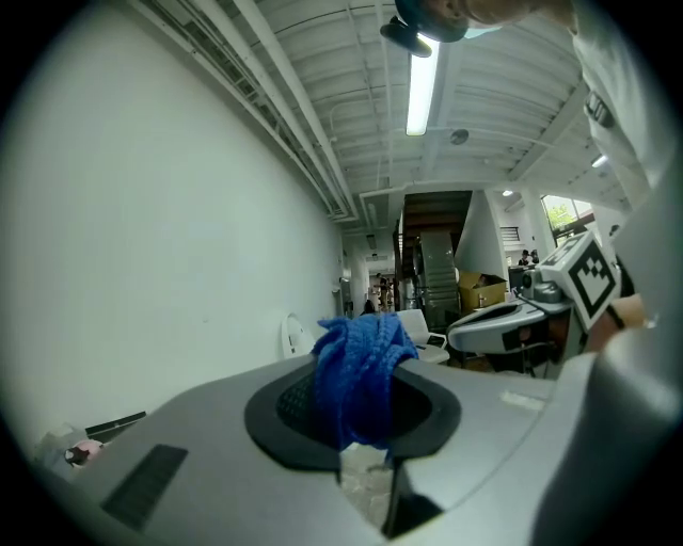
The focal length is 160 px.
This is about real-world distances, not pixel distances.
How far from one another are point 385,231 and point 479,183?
227.6 centimetres

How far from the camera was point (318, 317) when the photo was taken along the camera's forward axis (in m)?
2.082

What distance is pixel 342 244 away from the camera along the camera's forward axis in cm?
361.9

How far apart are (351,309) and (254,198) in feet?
7.632

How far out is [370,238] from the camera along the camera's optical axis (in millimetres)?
3881

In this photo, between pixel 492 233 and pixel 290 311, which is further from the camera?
pixel 492 233

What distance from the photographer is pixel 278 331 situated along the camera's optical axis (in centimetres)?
126.2

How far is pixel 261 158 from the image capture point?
1162 millimetres

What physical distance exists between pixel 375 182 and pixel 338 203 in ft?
2.232

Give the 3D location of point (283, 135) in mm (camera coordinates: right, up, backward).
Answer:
(-556, 1264, -1172)

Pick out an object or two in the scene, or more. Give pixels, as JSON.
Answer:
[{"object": "cloth", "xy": [359, 364]}]

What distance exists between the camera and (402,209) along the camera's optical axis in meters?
2.868

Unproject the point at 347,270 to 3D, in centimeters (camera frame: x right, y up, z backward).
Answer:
(8.7, 6.0, -379.6)

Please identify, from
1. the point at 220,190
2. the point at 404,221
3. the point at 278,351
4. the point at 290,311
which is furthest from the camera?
the point at 404,221

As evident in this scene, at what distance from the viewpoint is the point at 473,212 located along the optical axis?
8.082ft

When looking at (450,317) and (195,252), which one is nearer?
(195,252)

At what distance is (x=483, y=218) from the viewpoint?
7.190 ft

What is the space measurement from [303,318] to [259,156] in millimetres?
1647
